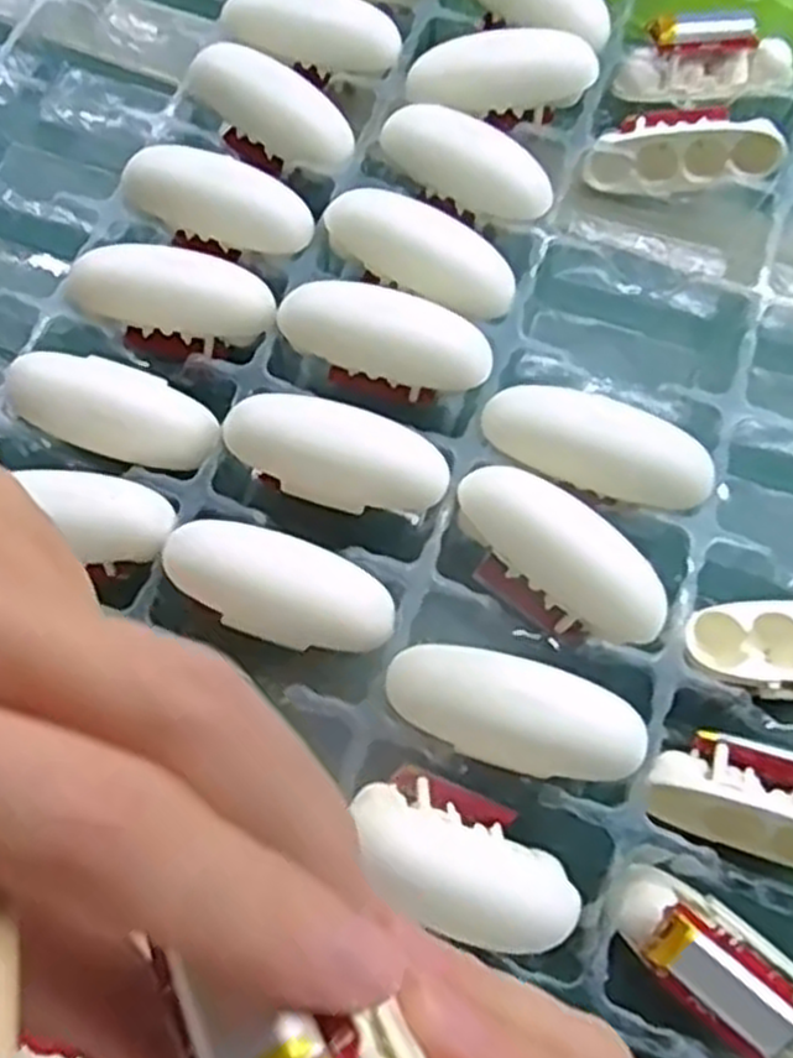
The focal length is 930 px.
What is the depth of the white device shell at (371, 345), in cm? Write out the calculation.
Edges: (280, 303), (491, 369)
Physical size ≈ 7.0 cm
Size in the image = √((491 - 280)² + (369 - 303)²) = 221 px
Distance from the camera = focal length × physical size / size in the image = 930 × 7.0 / 221 = 29.5 cm
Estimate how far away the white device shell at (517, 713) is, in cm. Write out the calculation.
Edges: (387, 675), (647, 754)
Physical size ≈ 7.1 cm
Size in the image = √((647 - 387)² + (754 - 675)²) = 272 px
Distance from the camera = focal length × physical size / size in the image = 930 × 7.1 / 272 = 24.3 cm
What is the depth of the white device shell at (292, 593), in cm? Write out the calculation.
Edges: (162, 549), (394, 626)
Physical size ≈ 6.9 cm
Size in the image = √((394 - 162)² + (626 - 549)²) = 244 px
Distance from the camera = focal length × physical size / size in the image = 930 × 6.9 / 244 = 26.3 cm
